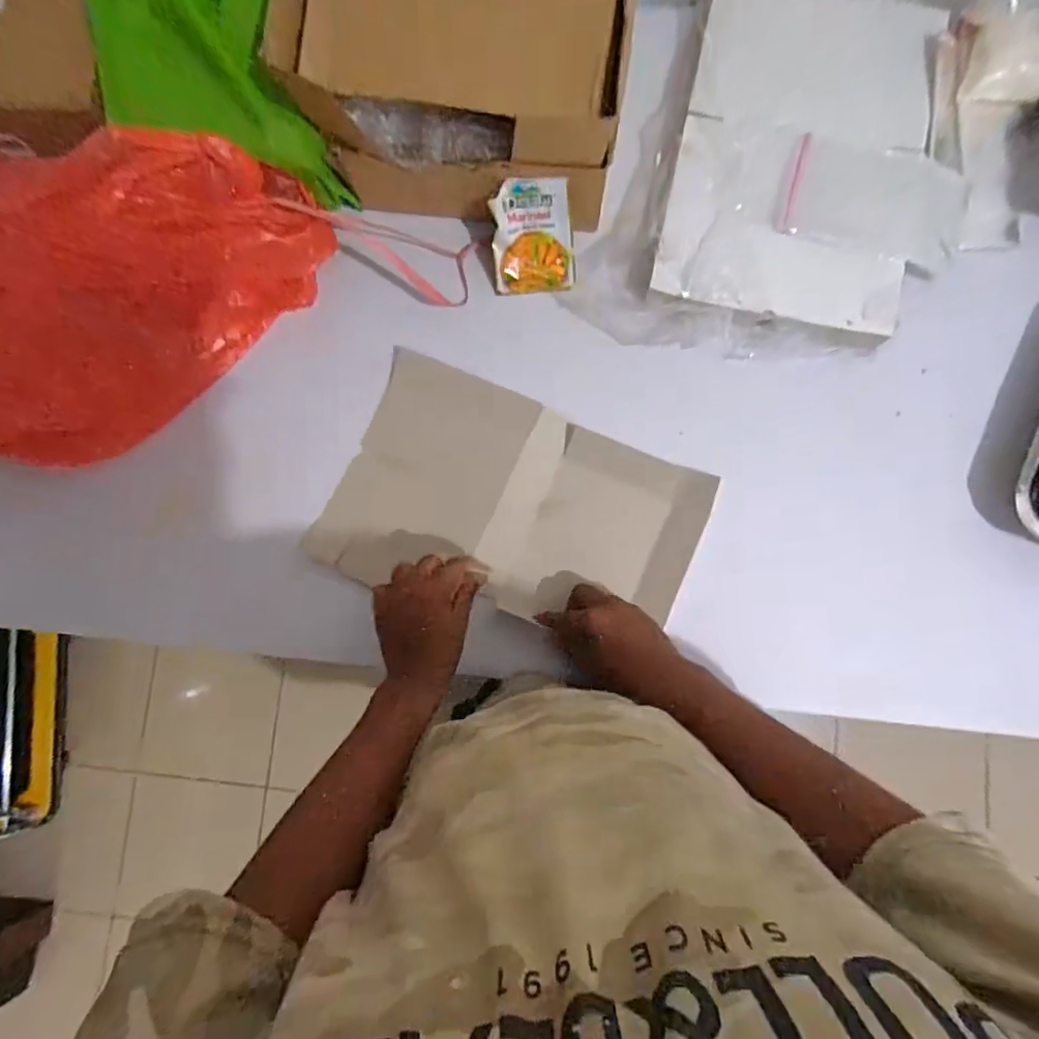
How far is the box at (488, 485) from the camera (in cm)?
58.2
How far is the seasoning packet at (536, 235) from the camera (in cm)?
58.0
